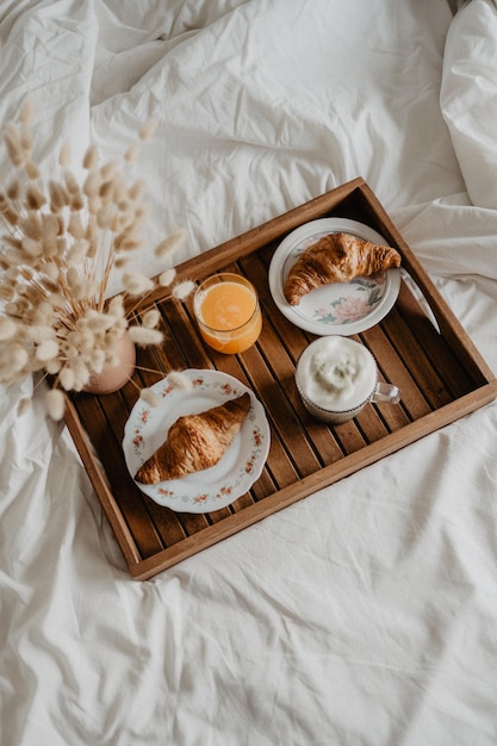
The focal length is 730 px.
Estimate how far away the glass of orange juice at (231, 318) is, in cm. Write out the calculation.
Edges: (228, 272), (228, 355)
Real size ≈ 14.6 cm
Size in the image = 355 − 272 = 83 px
Distance = focal length × real size / size in the image = 730 × 14.6 / 83 = 128.4 cm
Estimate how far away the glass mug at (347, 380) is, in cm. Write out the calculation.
Edges: (296, 388), (399, 389)
Real size ≈ 16.8 cm
Size in the image = √((399 − 296)² + (389 − 388)²) = 103 px
Distance = focal length × real size / size in the image = 730 × 16.8 / 103 = 119.1 cm
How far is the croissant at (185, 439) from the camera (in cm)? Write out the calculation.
Edges: (134, 479), (249, 394)
Real size ≈ 23.9 cm
Size in the image = √((249 − 134)² + (479 − 394)²) = 143 px
Distance = focal length × real size / size in the image = 730 × 23.9 / 143 = 122.0 cm
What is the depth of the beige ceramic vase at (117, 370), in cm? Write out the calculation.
Edges: (128, 337), (87, 392)
Real size ≈ 12.0 cm
Size in the image = √((128 − 87)² + (392 − 337)²) = 69 px
Distance = focal length × real size / size in the image = 730 × 12.0 / 69 = 127.0 cm
